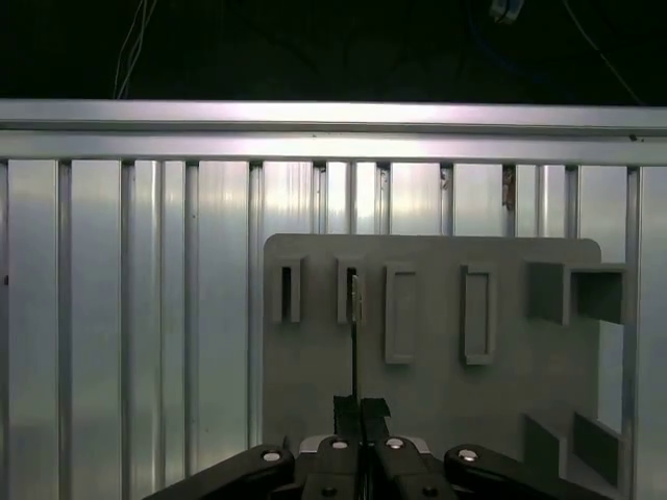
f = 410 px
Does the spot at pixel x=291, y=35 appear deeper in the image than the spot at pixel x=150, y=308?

Yes.

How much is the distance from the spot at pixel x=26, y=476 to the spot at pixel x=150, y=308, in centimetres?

13.3

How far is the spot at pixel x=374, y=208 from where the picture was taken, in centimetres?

25.9

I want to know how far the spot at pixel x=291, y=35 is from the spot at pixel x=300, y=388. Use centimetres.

106.1

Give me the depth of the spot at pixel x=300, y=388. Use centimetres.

25.2

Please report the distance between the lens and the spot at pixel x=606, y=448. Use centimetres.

22.5

